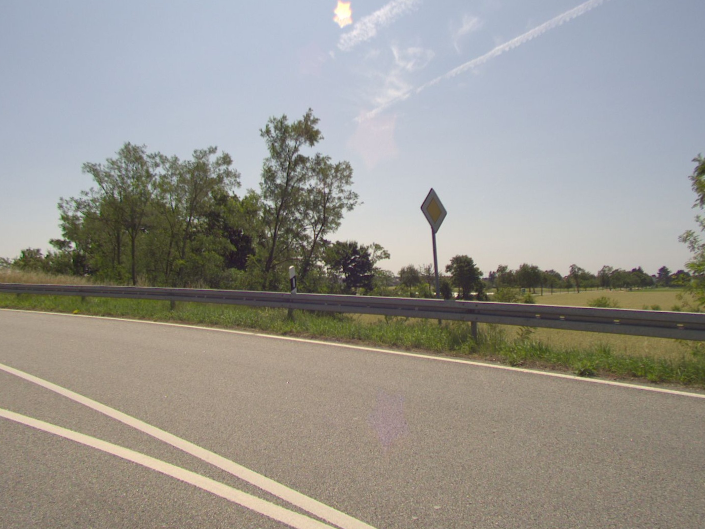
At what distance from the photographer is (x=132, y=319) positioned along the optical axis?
486 inches

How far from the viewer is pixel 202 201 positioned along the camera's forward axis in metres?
20.7

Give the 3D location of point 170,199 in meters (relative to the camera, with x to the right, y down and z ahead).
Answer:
(-8.19, -2.84, 22.26)

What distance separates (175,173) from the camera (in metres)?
23.8

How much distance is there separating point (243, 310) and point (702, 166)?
40.5 feet

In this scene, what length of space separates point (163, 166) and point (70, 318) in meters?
12.8

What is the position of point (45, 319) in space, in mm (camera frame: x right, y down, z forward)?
(-7919, 1393, 12600)

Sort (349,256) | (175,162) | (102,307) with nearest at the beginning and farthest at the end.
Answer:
(102,307) < (349,256) < (175,162)

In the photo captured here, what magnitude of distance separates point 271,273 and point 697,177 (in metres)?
13.2

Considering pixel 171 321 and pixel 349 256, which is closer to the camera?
pixel 171 321

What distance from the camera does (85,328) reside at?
10.9 m

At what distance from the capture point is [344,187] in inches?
680

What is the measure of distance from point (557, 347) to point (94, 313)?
11487 millimetres

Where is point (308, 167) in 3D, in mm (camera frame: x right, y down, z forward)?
(-1744, -3666, 19491)

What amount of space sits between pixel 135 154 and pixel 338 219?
486 inches

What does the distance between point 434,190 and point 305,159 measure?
37.4 ft

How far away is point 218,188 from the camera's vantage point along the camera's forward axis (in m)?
20.8

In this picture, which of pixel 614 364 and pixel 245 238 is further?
pixel 614 364

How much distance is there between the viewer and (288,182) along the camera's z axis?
1881 centimetres

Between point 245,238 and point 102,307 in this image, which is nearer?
point 102,307

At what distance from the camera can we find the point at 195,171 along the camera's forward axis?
66.1ft

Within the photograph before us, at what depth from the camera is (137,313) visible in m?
12.7

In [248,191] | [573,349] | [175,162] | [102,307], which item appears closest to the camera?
[573,349]
